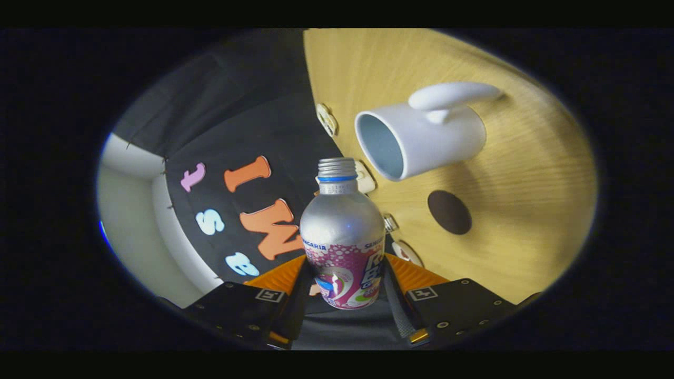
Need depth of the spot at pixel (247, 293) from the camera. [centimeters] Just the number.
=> 6.9
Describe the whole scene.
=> A wide, round fisheye view shows a gripper with a bottle in front of it. On one side is a light wooden surface with a white mug lying on its side and a dark round spot, and on the other is a dark surface with colourful letters. The corners of the picture are black.
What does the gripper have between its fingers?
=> It is holding a silver metal bottle with a pink label and no cap.
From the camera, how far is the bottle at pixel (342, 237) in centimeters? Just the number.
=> 10.0
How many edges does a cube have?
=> A cube has twelve edges.
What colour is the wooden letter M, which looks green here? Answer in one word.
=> Orange
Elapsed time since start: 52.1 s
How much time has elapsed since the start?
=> 52.1 seconds have elapsed since the start.
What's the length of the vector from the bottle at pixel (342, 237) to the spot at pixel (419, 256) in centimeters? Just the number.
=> 41.4
